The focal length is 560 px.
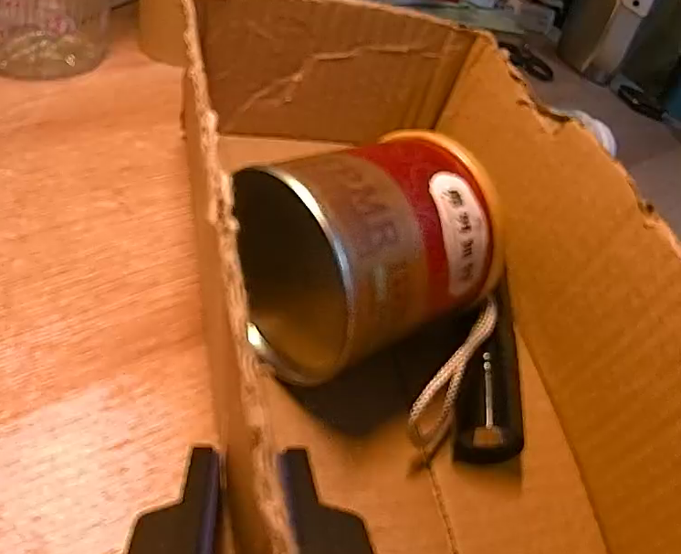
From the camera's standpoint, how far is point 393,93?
0.23 m

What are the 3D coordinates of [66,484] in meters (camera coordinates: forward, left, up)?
(0.111, 0.062, -0.047)

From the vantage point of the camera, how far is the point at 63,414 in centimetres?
12.2

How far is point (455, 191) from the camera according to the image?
0.465 feet

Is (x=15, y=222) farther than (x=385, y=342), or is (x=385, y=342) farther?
(x=15, y=222)

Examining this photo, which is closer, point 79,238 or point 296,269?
point 296,269

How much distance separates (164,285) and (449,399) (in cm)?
8.9

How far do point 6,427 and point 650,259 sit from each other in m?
0.18

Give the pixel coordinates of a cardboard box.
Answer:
(246, 377)

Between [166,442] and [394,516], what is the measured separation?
61mm

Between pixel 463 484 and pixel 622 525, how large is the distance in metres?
0.06

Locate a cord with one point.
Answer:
(469,348)

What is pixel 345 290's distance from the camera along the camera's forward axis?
0.12 metres

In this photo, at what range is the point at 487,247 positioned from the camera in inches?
5.80

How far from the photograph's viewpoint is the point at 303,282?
122 mm

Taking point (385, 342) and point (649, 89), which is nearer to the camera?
point (385, 342)

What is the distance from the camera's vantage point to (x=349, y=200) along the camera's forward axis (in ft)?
0.40

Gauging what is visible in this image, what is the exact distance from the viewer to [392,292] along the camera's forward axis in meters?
0.12

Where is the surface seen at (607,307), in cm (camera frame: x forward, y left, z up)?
(16.3, -8.5, -0.8)
